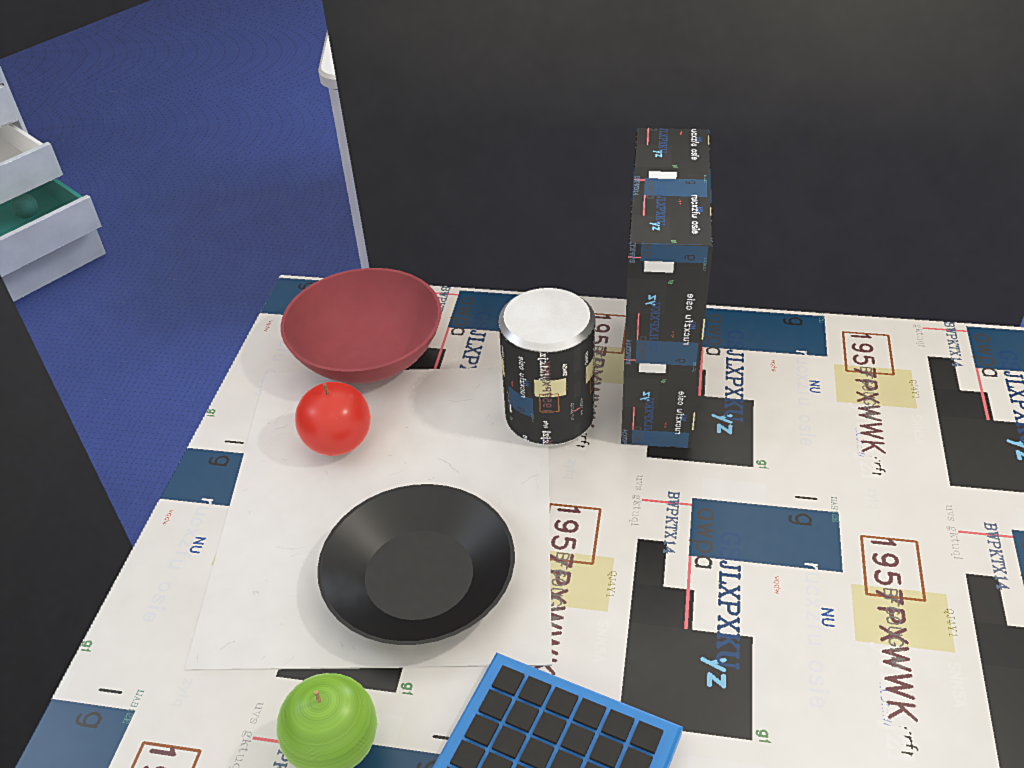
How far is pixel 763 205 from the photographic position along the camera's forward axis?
46.66 inches

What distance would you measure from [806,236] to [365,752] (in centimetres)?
82.3

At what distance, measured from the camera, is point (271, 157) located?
248.9 centimetres

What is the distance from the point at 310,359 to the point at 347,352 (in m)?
0.038

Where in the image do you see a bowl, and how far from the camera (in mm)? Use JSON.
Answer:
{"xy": [361, 324], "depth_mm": 952}

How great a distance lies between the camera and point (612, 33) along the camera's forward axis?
107.5cm

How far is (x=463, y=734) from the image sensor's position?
0.644 m

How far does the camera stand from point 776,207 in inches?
46.62

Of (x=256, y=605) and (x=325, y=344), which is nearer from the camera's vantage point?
(x=256, y=605)

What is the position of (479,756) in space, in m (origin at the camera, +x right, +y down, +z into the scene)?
(-0.020, 0.228, 0.629)

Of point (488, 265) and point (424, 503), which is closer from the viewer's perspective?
point (424, 503)

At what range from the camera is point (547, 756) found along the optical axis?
62.7cm

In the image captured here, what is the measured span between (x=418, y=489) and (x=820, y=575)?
0.986 feet

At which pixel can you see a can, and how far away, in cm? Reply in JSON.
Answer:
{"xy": [548, 365], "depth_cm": 77.2}

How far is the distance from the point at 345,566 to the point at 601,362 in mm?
299

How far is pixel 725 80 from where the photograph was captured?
1089mm

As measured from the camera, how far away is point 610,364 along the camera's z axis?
0.907m

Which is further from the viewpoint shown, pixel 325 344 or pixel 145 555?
pixel 325 344

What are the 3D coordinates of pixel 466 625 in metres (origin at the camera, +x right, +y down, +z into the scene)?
(-0.031, 0.162, 0.693)
